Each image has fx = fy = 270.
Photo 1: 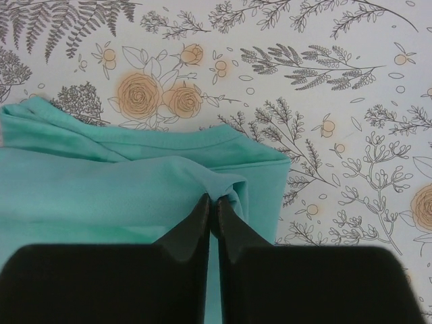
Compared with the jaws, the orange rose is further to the left in the image.
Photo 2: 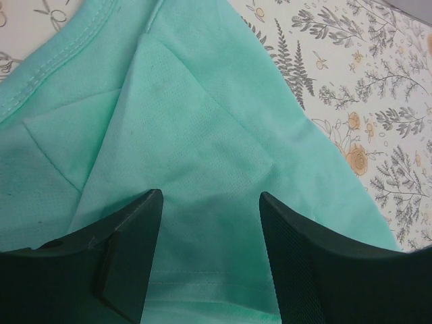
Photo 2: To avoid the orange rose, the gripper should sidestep left.
